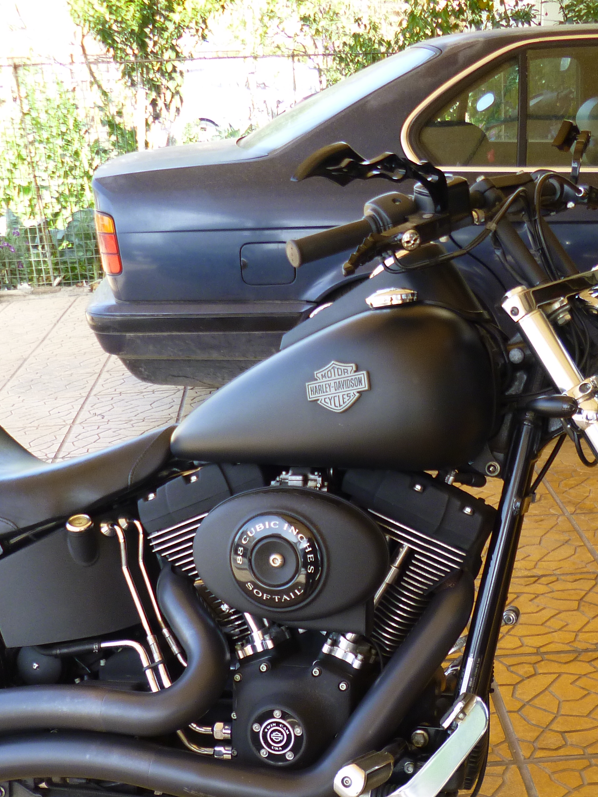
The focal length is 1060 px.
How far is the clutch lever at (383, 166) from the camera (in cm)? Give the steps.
Edges: (299, 164), (449, 199)
Actual size ≈ 19.2 cm
Size in pixels = √((449 - 299)² + (199 - 164)²) = 154 px
Distance from the camera = focal length · actual size / size in pixels = 1060 · 19.2 / 154 = 132.2 cm
